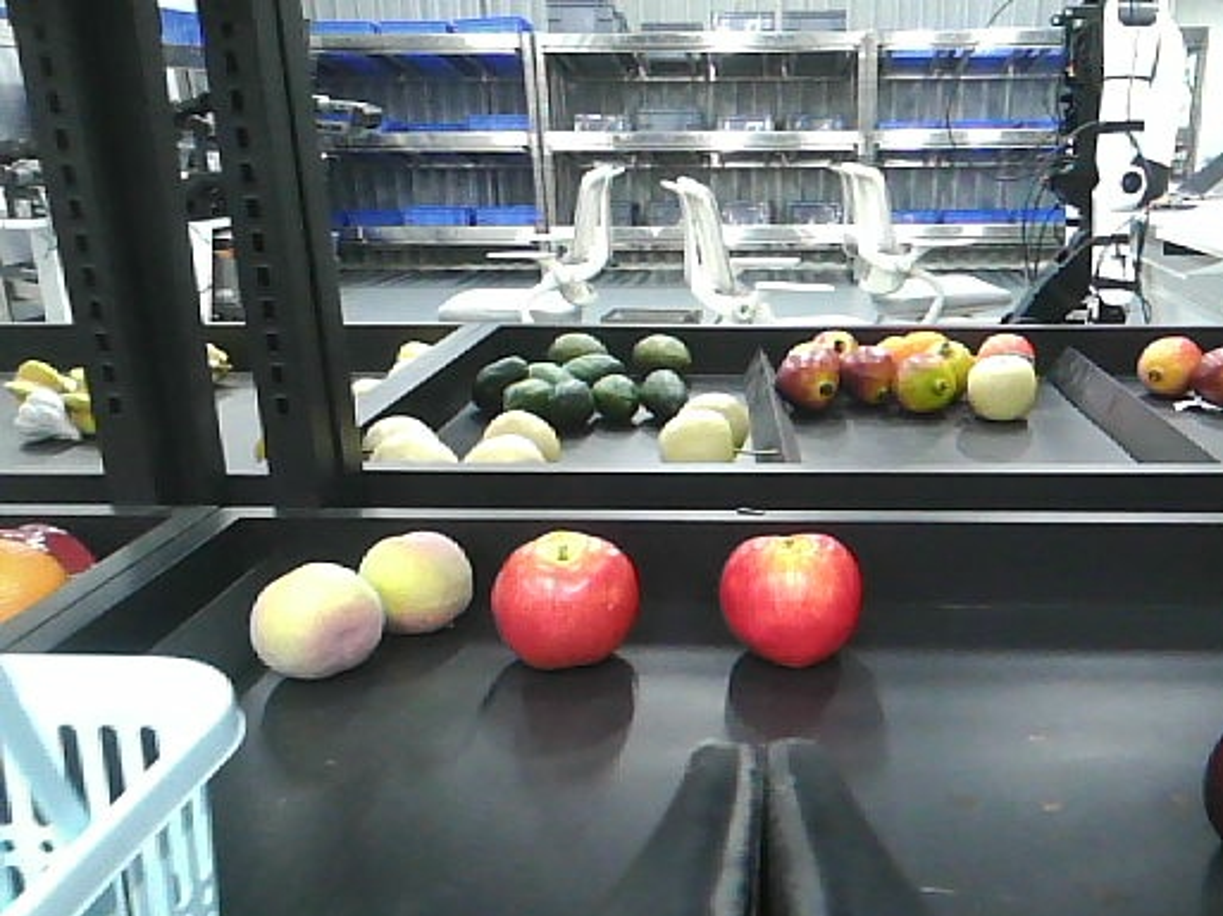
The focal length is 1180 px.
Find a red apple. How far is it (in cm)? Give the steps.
Pixel: (563, 590)
Opposite edges: (492, 599), (637, 599)
Apparent size = 637 - 492 = 145 px
True size ≈ 9.7 cm
Depth = focal length · true size / apparent size = 1180 · 9.7 / 145 = 78.9 cm
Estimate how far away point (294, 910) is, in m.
0.570
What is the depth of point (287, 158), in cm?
87.2
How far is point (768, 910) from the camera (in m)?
0.101
